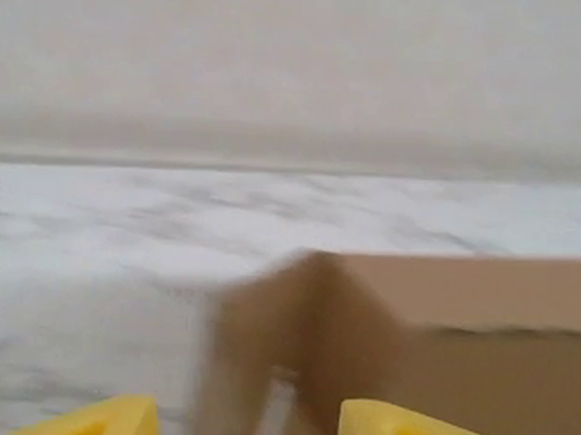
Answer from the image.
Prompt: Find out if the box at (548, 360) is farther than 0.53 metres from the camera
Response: No

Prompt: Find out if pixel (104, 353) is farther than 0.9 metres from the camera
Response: No

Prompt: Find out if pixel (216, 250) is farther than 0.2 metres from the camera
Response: Yes

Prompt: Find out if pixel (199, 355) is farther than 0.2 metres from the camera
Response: Yes

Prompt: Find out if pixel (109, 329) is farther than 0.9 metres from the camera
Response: No

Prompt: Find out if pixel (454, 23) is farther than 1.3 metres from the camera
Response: No

